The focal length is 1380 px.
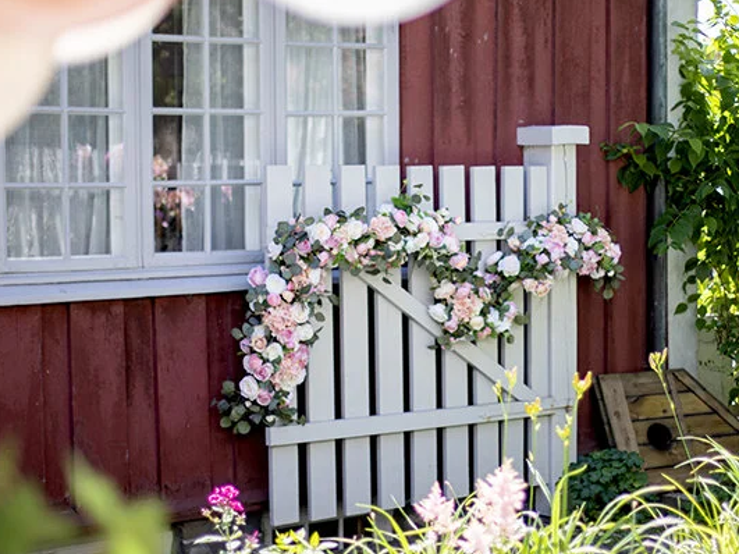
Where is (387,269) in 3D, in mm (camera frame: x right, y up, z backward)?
(80, 34, -6125)

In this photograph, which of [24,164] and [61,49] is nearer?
[61,49]

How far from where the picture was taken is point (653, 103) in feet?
23.7

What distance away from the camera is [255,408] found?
5.99m

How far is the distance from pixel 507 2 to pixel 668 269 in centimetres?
167

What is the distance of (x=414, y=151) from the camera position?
6.58 m

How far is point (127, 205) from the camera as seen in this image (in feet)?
19.4

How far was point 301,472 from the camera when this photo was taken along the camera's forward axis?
21.0 feet

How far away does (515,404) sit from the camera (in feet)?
21.6

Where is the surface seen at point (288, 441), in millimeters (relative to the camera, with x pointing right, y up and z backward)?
(-349, -714, -6018)

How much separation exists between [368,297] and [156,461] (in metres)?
1.20

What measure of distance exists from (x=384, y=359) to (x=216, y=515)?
1.01 metres

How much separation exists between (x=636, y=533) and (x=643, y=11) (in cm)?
387

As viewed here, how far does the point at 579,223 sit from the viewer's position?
260 inches

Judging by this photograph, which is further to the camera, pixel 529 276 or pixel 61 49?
pixel 529 276

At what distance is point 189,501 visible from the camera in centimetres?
601

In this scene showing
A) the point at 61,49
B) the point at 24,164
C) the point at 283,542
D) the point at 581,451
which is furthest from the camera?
the point at 581,451

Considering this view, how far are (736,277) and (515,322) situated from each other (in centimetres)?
135

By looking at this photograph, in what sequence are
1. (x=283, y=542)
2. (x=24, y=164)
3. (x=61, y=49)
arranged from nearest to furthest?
(x=61, y=49) → (x=283, y=542) → (x=24, y=164)

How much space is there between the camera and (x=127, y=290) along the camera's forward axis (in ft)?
19.0

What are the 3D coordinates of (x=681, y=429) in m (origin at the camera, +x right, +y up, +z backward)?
(1.53, -0.75, -6.71)

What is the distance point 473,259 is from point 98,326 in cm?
176

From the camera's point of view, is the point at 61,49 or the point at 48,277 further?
the point at 48,277
